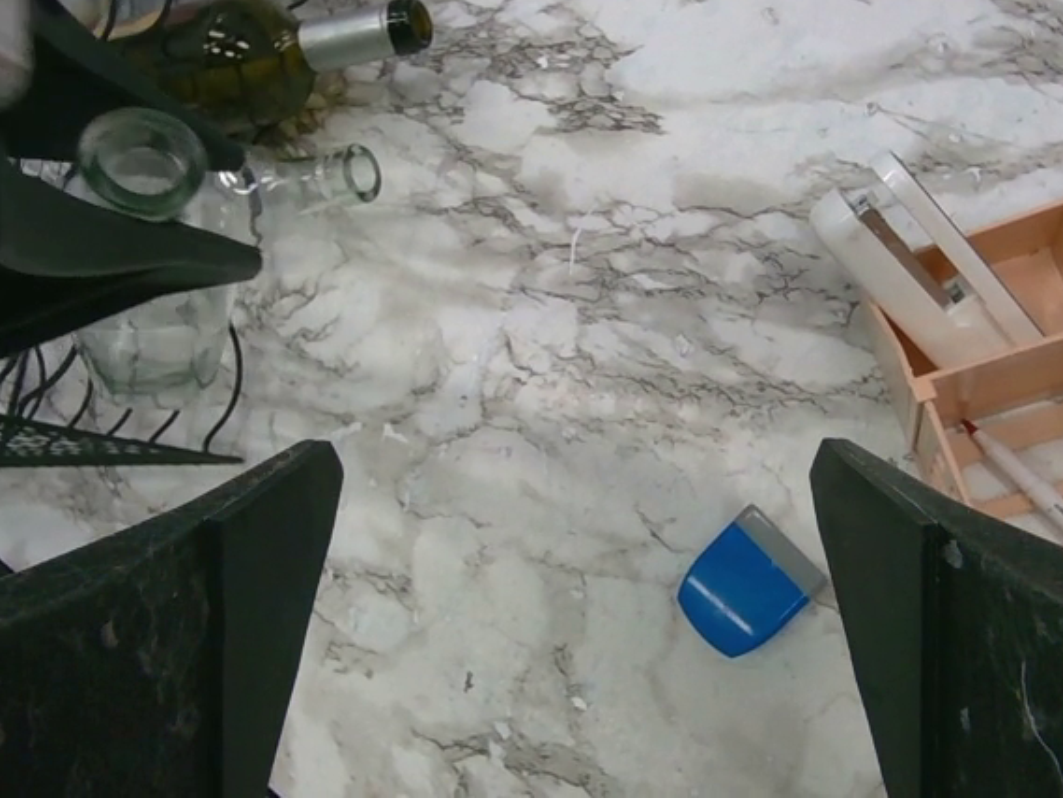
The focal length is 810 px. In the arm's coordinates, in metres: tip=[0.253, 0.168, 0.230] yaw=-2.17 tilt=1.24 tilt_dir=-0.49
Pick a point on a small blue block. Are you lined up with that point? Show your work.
Small blue block: at (751, 582)
Going straight down, the gripper lands at: (750, 563)
Error right in the picture ~ 0.000 m
Error up in the picture ~ -0.007 m
Picture right, in the arm's axes = (cos(yaw), sin(yaw)) = (cos(-2.17), sin(-2.17)) = (-0.564, -0.826)
Picture up, in the arm's axes = (-sin(yaw), cos(yaw)) = (0.826, -0.564)
Move = error right * picture right + error up * picture up = 0.000 * (-0.564, -0.826) + (-0.007) * (0.826, -0.564) = (-0.006, 0.004) m
Goal = tip + move = (0.253, 0.168) + (-0.006, 0.004) = (0.247, 0.172) m
Distance to move = sqrt((-0.006)**2 + 0.004**2) = 0.007 m
Lined up (within 0.02 m)? 0.007 < 0.02, so yes
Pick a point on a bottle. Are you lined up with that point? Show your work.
Bottle: at (236, 58)
Going straight down, the gripper lands at: (750, 563)
Error right in the picture ~ -0.256 m
Error up in the picture ~ 0.274 m
Picture right, in the arm's axes = (cos(yaw), sin(yaw)) = (cos(-2.17), sin(-2.17)) = (-0.564, -0.826)
Picture up, in the arm's axes = (-sin(yaw), cos(yaw)) = (0.826, -0.564)
Move = error right * picture right + error up * picture up = -0.256 * (-0.564, -0.826) + 0.274 * (0.826, -0.564) = (0.371, 0.057) m
Goal = tip + move = (0.253, 0.168) + (0.371, 0.057) = (0.624, 0.225) m
Distance to move = sqrt(0.371**2 + 0.057**2) = 0.375 m
Lined up (within 0.02 m)? 0.375 >= 0.02, so no
